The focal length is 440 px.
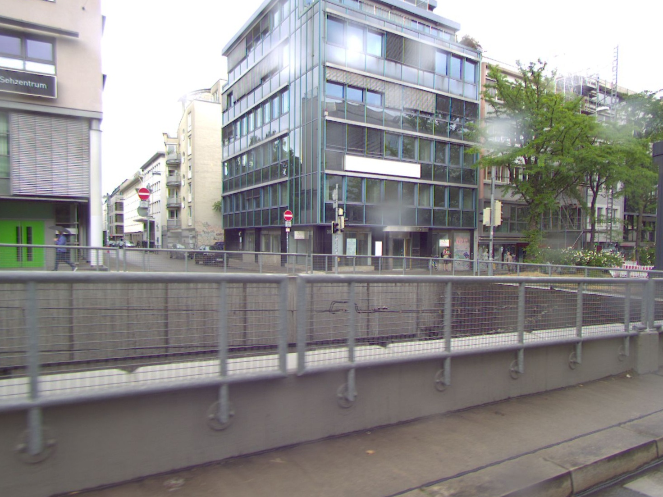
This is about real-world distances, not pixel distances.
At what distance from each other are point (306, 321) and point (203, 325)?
2.95 meters

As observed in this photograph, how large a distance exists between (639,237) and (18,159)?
46322 mm

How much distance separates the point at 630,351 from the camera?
566 centimetres

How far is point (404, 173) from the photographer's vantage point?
30.9m

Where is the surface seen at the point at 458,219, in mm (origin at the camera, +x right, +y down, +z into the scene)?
(9567, -2119, 34157)

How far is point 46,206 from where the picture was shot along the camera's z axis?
20222 millimetres

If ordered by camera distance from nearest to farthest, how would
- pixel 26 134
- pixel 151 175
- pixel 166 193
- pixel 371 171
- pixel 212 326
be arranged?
1. pixel 212 326
2. pixel 26 134
3. pixel 371 171
4. pixel 166 193
5. pixel 151 175

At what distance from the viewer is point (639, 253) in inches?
1657

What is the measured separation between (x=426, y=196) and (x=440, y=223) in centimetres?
220

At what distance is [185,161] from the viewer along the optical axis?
54.1 meters

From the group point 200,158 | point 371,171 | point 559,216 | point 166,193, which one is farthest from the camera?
point 166,193

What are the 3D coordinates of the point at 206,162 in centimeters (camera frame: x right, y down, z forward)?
(-1501, -984, 5243)

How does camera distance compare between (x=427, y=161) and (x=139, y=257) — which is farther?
(x=427, y=161)

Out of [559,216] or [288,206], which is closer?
[288,206]

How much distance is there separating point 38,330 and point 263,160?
1041 inches

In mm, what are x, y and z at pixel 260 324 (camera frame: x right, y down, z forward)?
(-1867, 1913, 11460)

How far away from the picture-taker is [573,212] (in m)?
39.7

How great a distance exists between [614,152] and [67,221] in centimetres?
3178

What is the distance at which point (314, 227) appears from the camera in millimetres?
26100

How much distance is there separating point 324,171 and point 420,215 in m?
8.56

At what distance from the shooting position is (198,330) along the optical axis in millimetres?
10661

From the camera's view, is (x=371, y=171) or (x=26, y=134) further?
(x=371, y=171)

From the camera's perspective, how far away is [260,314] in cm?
1154
